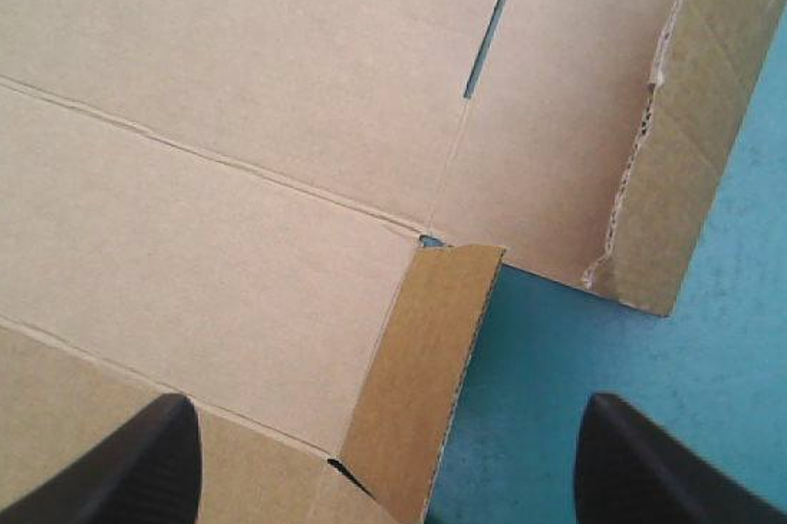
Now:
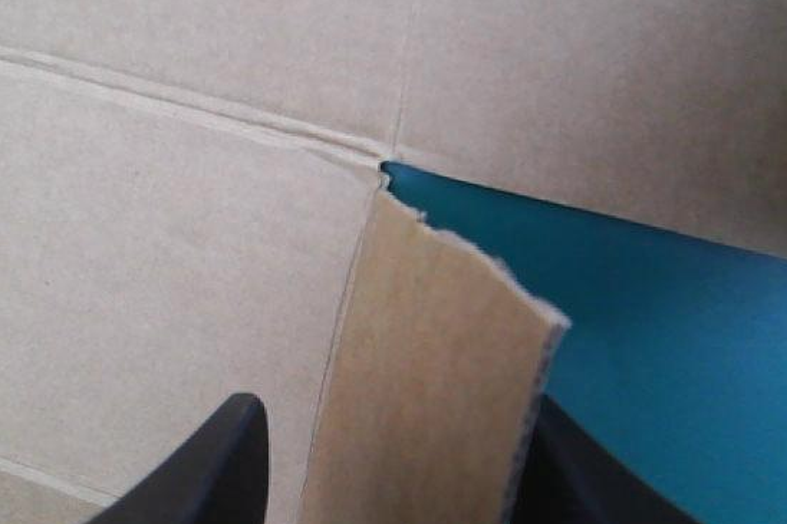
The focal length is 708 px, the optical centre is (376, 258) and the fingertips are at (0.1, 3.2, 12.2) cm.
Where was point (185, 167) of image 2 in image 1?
[315, 228]
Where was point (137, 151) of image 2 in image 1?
[290, 217]
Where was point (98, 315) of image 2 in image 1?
[248, 303]
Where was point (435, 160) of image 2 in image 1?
[448, 237]
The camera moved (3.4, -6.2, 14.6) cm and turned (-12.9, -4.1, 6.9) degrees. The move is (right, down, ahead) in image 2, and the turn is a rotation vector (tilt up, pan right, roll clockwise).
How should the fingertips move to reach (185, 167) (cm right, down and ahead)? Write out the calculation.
Same point in image 1: (315, 228)
Lens distortion: small
With the camera's turn undone = (315, 228) rotated by (12.9, 4.1, -6.9) degrees = (352, 70)
Disparity in x = 352 - 185 = 167 px
Pixels from centre = 352 - 376 = -24 px
Depth = (focal length × move right - pixels from centre × move ahead) / disparity = (708 × 3.4 - (-24) × 14.6) / 167 = (2407.2 - (-350.4)) / 167 = 2757.6 / 167 = 16.5 cm
Right of the camera = (x - centre x) × depth / focal length = (185 - 376) × 16.5 / 708 = -4.5 cm
Down from the camera = (y - centre y) × depth / focal length = (167 - 258) × 16.5 / 708 = -2.1 cm
From the fingertips = (right, down, depth) - fingertips = (-4.5, -2.1, 16.5) - (0.1, 3.2, 12.2) = (-4.6, -5.3, 4.3) cm
Would closing now pinch that exact spot? no
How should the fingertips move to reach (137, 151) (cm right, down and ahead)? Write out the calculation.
Same point in image 1: (290, 217)
Lens distortion: small
With the camera's turn undone = (290, 217) rotated by (12.9, 4.1, -6.9) degrees = (325, 61)
Disparity in x = 325 - 137 = 188 px
Pixels from centre = 325 - 376 = -51 px
Depth = (focal length × move right - pixels from centre × move ahead) / disparity = (708 × 3.4 - (-51) × 14.6) / 188 = (2407.2 - (-744.6)) / 188 = 3151.8 / 188 = 16.8 cm
Right of the camera = (x - centre x) × depth / focal length = (137 - 376) × 16.8 / 708 = -5.7 cm
Down from the camera = (y - centre y) × depth / focal length = (151 - 258) × 16.8 / 708 = -2.5 cm
From the fingertips = (right, down, depth) - fingertips = (-5.7, -2.5, 16.8) - (0.1, 3.2, 12.2) = (-5.8, -5.7, 4.6) cm
Would closing now pinch that exact spot? no
